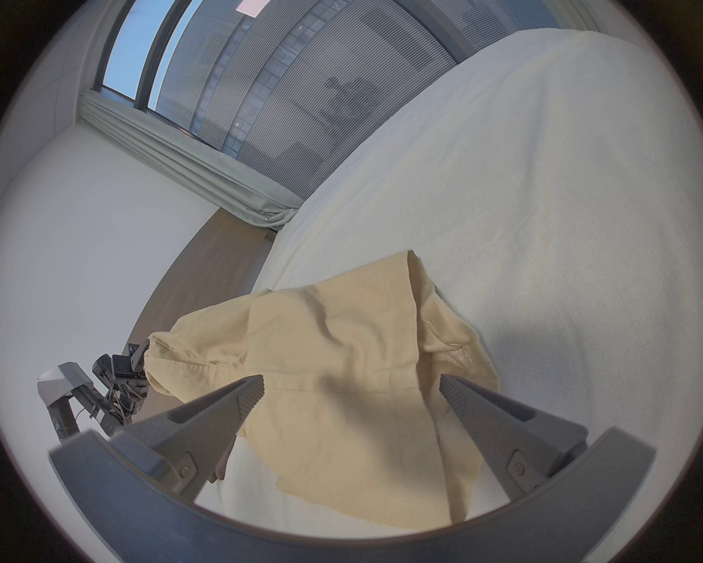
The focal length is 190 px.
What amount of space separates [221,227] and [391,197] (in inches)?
47.61

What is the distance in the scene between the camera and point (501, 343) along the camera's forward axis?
0.303ft

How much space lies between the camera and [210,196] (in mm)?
1022

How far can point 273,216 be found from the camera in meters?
1.179

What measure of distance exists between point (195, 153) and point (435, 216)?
1421mm

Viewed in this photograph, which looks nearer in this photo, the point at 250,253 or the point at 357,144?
the point at 357,144

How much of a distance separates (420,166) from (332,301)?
0.825ft

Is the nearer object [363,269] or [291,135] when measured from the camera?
[363,269]

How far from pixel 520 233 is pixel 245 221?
4.717 ft

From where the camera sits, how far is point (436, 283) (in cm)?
15.0

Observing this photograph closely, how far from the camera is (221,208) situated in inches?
43.60

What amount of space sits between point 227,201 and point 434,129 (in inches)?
49.29

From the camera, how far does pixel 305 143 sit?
98.4 centimetres

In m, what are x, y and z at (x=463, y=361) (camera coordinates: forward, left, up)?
(0.106, -0.072, -0.050)

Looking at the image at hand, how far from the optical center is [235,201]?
1060mm

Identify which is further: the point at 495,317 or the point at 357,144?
the point at 357,144

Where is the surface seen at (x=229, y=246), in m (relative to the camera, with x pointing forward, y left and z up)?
(1.051, 0.757, 0.223)

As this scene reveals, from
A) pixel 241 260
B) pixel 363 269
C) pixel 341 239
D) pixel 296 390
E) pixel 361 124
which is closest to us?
pixel 296 390

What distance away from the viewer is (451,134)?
0.770ft

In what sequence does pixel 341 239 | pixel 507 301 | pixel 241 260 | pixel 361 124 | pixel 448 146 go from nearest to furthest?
pixel 507 301 < pixel 448 146 < pixel 341 239 < pixel 361 124 < pixel 241 260

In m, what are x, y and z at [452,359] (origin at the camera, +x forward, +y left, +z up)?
(0.112, -0.067, -0.051)

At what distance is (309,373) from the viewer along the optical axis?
4.93 inches

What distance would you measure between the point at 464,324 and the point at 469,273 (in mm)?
44
